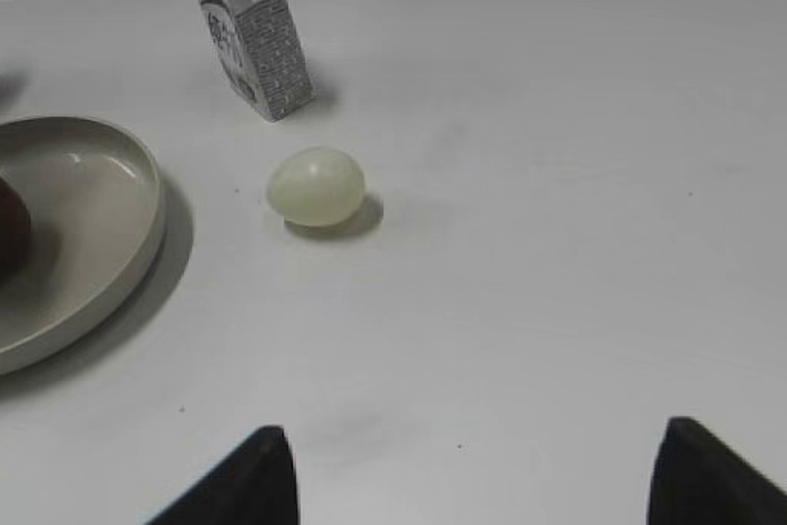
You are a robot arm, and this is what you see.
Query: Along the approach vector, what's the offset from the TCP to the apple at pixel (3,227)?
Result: 308 millimetres forward.
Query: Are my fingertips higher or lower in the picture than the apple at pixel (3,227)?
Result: Lower.
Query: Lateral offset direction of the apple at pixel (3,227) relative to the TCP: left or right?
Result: Left.
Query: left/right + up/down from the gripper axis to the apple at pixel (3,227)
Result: 253 millimetres left; 49 millimetres down.
